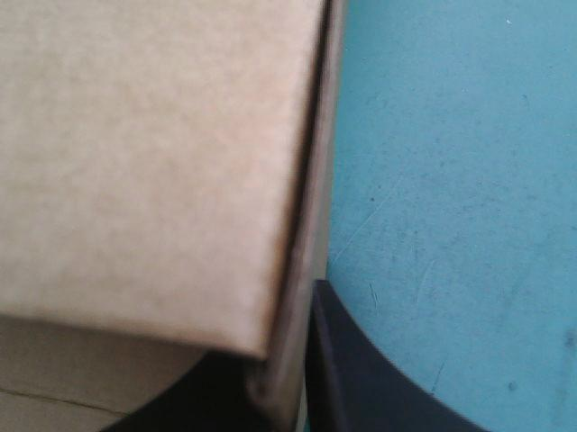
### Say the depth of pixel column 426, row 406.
Looks like 0.067 m.

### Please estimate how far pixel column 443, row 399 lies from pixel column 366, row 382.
approx 0.170 m

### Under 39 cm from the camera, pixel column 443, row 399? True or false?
True

